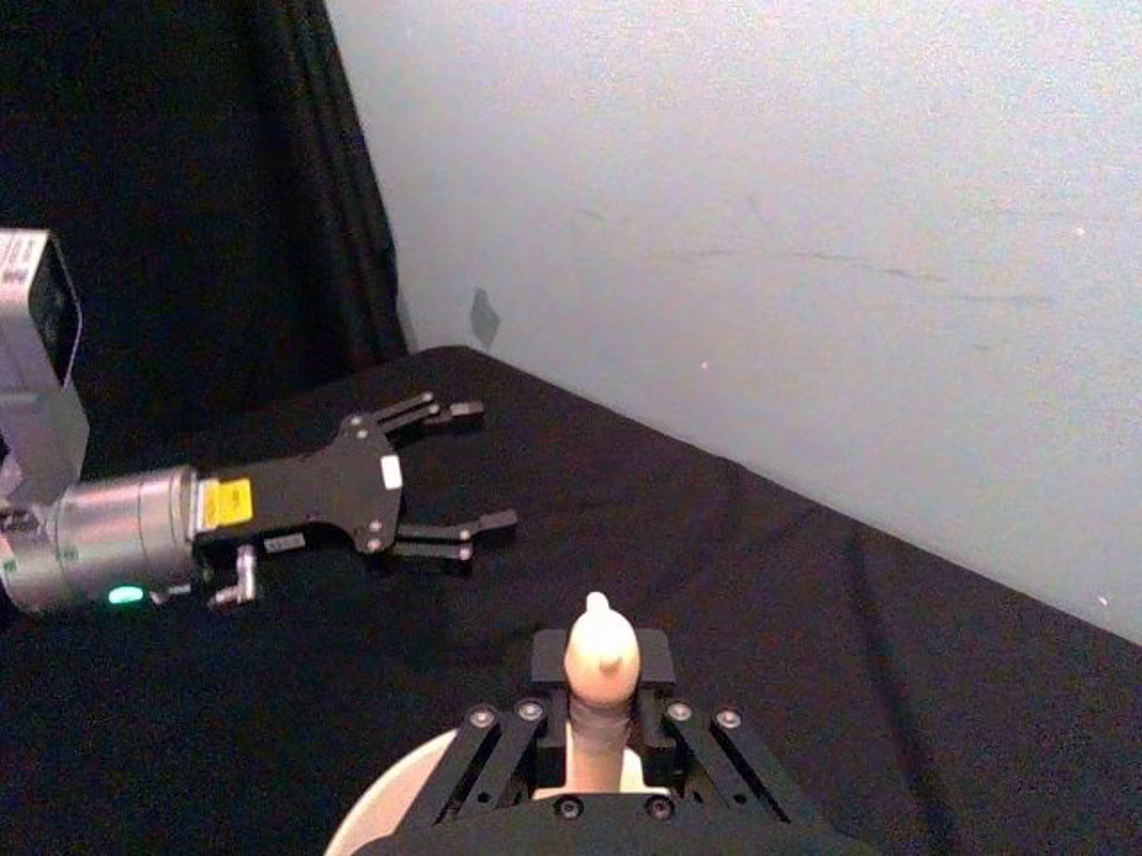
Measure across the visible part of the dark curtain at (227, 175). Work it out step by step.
Real span ≈ 34.7 cm
Edges: (53, 227), (360, 137)
Span in the image = √((360 - 53)² + (227 - 137)²) = 320 px
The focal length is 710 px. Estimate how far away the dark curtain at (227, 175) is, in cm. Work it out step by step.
Distance from the camera = focal length × real span / span in the image = 710 × 34.7 / 320 = 77.0 cm
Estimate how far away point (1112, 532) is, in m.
0.36
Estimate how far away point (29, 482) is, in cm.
26.9
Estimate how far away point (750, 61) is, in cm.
42.0
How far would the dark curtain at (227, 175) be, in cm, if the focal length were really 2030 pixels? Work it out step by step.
Distance from the camera = focal length × real span / span in the image = 2030 × 34.7 / 320 = 220.1 cm
